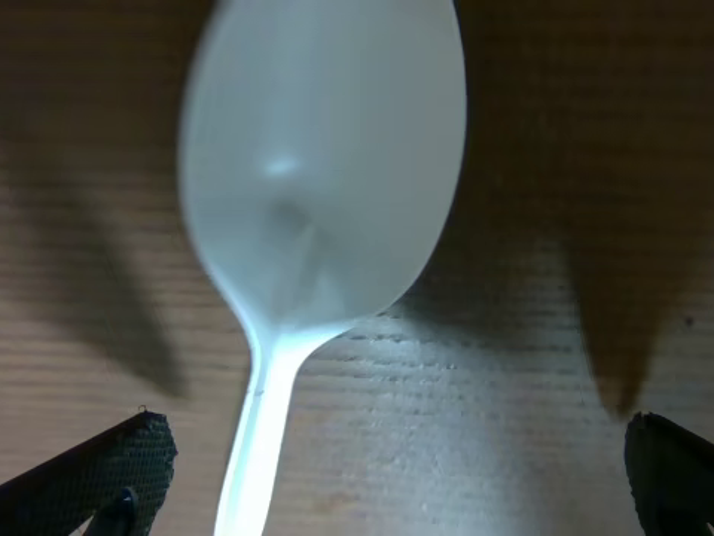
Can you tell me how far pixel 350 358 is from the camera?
0.096 metres

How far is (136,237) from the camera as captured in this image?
88mm

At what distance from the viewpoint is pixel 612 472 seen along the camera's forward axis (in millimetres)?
105

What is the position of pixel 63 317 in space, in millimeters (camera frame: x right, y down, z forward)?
(-58, 10, 99)

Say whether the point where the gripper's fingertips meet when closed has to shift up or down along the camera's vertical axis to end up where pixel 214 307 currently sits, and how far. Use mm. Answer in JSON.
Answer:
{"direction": "up", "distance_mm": 26}

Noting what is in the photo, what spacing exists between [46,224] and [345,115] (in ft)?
0.188

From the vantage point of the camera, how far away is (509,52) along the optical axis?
0.218 ft

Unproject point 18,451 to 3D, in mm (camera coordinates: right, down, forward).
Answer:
(-81, 44, 121)

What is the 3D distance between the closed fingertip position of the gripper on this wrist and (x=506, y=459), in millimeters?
31

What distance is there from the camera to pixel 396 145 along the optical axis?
0.246ft

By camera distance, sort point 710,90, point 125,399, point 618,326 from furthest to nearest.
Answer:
point 125,399 → point 618,326 → point 710,90

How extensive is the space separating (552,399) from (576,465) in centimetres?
2.1

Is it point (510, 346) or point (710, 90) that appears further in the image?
point (510, 346)

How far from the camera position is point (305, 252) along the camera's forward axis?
8.5 centimetres

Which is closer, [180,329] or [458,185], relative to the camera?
[458,185]

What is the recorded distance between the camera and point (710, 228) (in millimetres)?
75

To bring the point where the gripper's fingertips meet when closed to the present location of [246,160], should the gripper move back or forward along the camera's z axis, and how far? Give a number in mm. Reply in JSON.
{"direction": "back", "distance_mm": 17}

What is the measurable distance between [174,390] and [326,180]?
0.059 metres

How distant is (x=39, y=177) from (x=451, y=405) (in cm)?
8.6

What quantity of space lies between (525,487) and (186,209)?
9.5 centimetres

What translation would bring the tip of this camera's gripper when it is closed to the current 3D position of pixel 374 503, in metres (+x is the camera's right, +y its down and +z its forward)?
(-0.002, 0.024, 0.023)

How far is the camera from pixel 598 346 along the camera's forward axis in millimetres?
89

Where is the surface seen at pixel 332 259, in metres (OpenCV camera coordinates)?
(-0.004, -0.001, 0.086)

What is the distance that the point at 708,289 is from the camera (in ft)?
0.264

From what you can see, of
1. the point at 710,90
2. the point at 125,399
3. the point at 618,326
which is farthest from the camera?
the point at 125,399

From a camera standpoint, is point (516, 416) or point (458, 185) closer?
point (458, 185)
